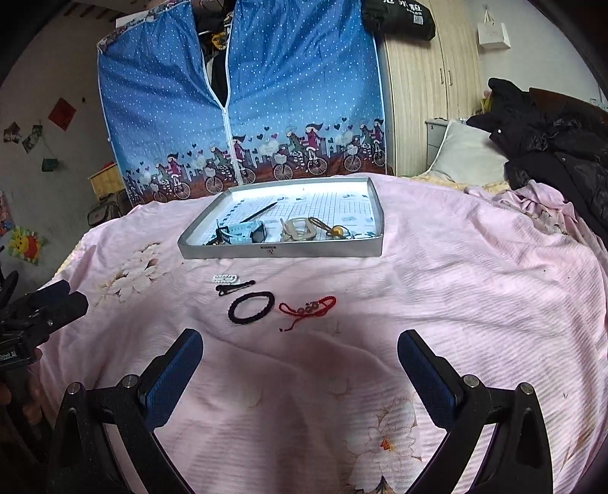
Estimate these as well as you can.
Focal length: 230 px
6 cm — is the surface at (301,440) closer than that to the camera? no
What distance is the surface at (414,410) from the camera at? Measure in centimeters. about 13.3 cm
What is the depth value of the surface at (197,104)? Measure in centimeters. about 85.8 cm
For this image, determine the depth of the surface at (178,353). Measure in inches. about 3.1 in
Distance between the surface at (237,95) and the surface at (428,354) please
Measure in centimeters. about 120.6 cm
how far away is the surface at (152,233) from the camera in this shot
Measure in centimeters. about 48.0 cm
